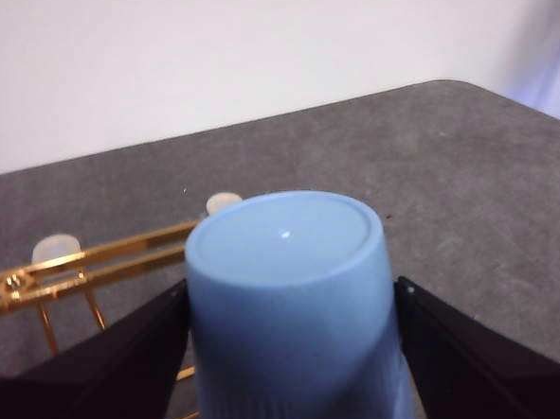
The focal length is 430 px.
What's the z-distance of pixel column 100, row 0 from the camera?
487 millimetres
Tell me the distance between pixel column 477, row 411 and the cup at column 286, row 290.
45 millimetres
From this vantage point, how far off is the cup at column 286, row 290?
96 millimetres
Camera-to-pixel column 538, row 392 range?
67 millimetres
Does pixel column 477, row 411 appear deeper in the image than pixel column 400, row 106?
no
